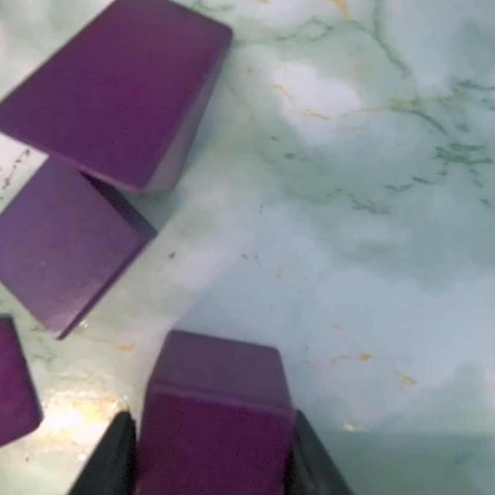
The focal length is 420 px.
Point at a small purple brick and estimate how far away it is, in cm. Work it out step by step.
Position in the image: (67, 236)
Opposite edges: (12, 200), (111, 285)
Apparent span = sqrt((111 - 12)**2 + (285 - 200)**2) = 130 px
True span ~ 3.0 cm
Distance from the camera = focal length * true span / apparent span = 420 * 3.0 / 130 = 9.7 cm
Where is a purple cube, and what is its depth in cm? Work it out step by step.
Position in the image: (217, 431)
Opposite edges: (141, 432), (288, 455)
Apparent span = sqrt((288 - 141)**2 + (455 - 432)**2) = 149 px
True span ~ 2.8 cm
Distance from the camera = focal length * true span / apparent span = 420 * 2.8 / 149 = 7.9 cm
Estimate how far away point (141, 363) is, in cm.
11.2
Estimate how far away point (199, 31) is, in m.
0.10
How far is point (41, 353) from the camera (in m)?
0.11
